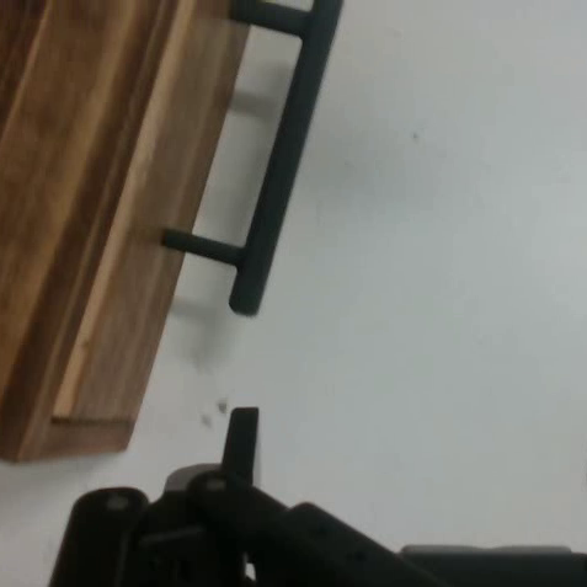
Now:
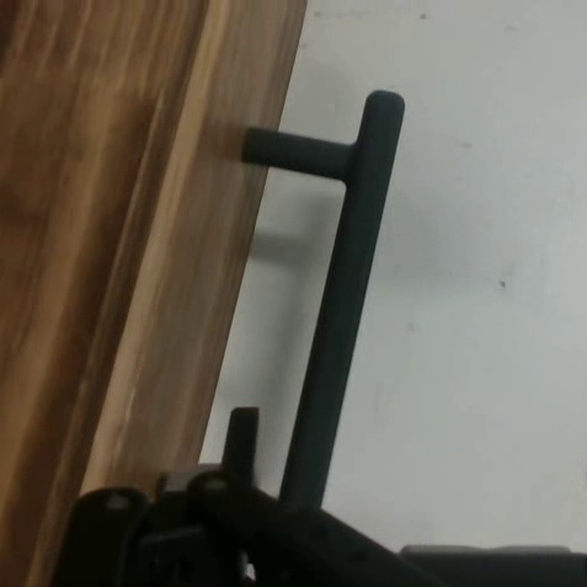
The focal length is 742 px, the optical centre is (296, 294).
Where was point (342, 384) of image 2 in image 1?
[291, 173]
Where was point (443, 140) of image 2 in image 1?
[379, 31]
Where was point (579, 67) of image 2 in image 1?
out of view
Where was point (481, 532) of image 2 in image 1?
[385, 307]
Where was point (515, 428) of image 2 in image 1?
[414, 238]
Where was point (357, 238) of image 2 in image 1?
[307, 74]
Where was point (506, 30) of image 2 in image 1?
out of view
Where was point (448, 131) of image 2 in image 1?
[383, 23]
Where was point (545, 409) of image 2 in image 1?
[437, 226]
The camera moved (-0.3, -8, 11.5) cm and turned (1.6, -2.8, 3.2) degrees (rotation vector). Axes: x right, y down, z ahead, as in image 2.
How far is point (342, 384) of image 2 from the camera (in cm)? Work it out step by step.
Match in image 1: (291, 173)
Lens distortion: small
With the camera's turn undone = (291, 173) rotated by (-1.6, 2.8, -3.2) degrees = (321, 194)
Disparity in y = 194 - 384 = -190 px
Pixels from centre = 194 - 294 = -100 px
Depth = (focal length * move down - pixels from centre * move ahead) / disparity = (742 * (-8) - (-100) * 11.5) / (-190) = (-5936 - (-1150)) / (-190) = -4786 / (-190) = 25.2 cm
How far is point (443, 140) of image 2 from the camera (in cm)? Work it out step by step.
Match in image 1: (379, 31)
Lens distortion: small
With the camera's turn undone = (379, 31) rotated by (-1.6, 2.8, -3.2) degrees = (401, 47)
Disparity in y = 47 - 140 = -93 px
Pixels from centre = 47 - 294 = -247 px
Depth = (focal length * move down - pixels from centre * move ahead) / disparity = (742 * (-8) - (-247) * 11.5) / (-93) = (-5936 - (-2840.5)) / (-93) = -3095.5 / (-93) = 33.3 cm
